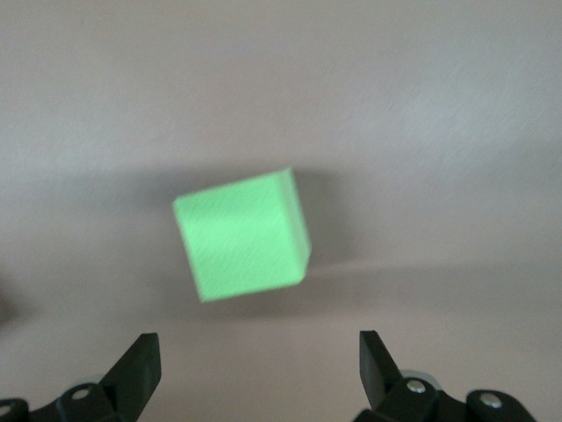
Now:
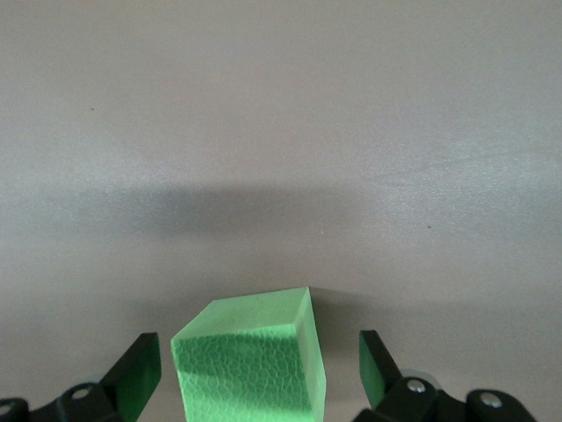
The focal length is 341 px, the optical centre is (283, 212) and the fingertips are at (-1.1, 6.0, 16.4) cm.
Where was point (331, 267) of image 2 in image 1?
[309, 146]
